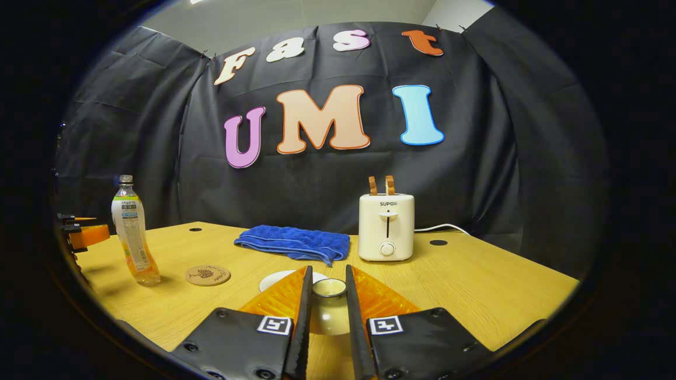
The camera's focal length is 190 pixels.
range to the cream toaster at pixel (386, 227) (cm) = 39.6
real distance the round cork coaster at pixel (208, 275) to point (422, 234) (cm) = 66.5
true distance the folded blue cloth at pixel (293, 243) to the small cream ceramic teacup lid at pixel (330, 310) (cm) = 39.2
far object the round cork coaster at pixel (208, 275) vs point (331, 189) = point (331, 189)
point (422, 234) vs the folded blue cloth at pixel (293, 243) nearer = folded blue cloth at pixel (293, 243)
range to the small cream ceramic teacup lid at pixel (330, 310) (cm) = 10.5
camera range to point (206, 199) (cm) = 81.8
